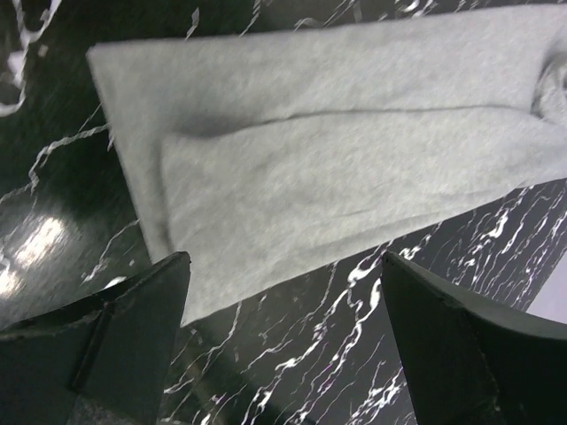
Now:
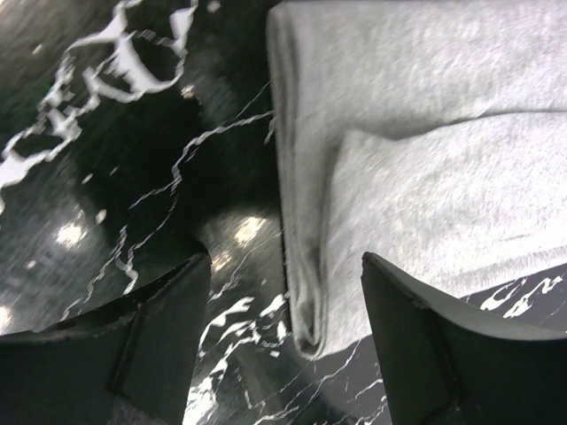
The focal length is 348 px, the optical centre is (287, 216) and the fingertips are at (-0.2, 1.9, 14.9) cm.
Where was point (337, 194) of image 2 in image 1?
[169, 183]
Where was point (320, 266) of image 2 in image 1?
[169, 243]
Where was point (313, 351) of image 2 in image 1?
[180, 319]
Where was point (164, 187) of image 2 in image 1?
[24, 187]
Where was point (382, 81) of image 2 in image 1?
[194, 96]
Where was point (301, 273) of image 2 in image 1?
[160, 251]
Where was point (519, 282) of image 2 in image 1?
[378, 252]
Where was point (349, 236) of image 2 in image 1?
[192, 217]
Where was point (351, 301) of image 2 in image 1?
[202, 270]
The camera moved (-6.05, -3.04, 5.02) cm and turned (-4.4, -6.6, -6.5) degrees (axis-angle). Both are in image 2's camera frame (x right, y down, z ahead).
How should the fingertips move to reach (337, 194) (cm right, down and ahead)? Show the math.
In image 1: (169, 183)
Lens distortion: small
With the camera's turn undone = (169, 183) rotated by (4.4, 6.6, 6.5) degrees = (217, 147)
Shift in x = 217 - 337 = -120 px
Pixels from centre = 217 - 287 = -70 px
Depth = (focal length × move right - pixels from centre × move ahead) / shift = (348 × (-6.05) - (-70) × 5.02) / (-120) = (-2105.4 - (-351.4)) / (-120) = -1754 / (-120) = 14.6 cm
Right of the camera = (x - centre x) × depth / focal length = (337 - 287) × 14.6 / 348 = 2.1 cm
Down from the camera = (y - centre y) × depth / focal length = (194 - 216) × 14.6 / 348 = -0.9 cm
Offset = (right, down, depth) - fingertips = (2.1, -0.9, 14.6) - (-0.2, 1.9, 14.9) = (2.3, -2.8, -0.3) cm
Between the fingers? no
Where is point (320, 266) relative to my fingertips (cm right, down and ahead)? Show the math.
In image 1: (169, 243)
Lens distortion: small
With the camera's turn undone = (169, 243) rotated by (4.4, 6.6, 6.5) degrees = (212, 205)
Shift in x = 212 - 320 = -108 px
Pixels from centre = 212 - 287 = -75 px
Depth = (focal length × move right - pixels from centre × move ahead) / shift = (348 × (-6.05) - (-75) × 5.02) / (-108) = (-2105.4 - (-376.5)) / (-108) = -1728.9 / (-108) = 16.0 cm
Right of the camera = (x - centre x) × depth / focal length = (320 - 287) × 16.0 / 348 = 1.5 cm
Down from the camera = (y - centre y) × depth / focal length = (266 - 216) × 16.0 / 348 = 2.3 cm
Offset = (right, down, depth) - fingertips = (1.5, 2.3, 16.0) - (-0.2, 1.9, 14.9) = (1.7, 0.4, 1.1) cm
Between the fingers? maybe
